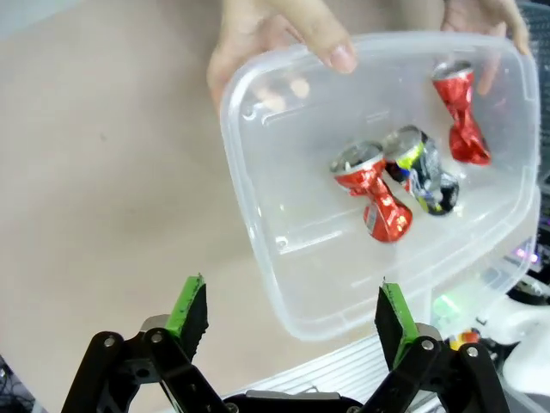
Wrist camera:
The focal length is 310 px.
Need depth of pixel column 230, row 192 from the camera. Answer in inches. Estimated at 14.9 inches.
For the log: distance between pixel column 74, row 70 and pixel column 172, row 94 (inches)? 5.0 inches
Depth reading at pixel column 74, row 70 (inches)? 11.1 inches.
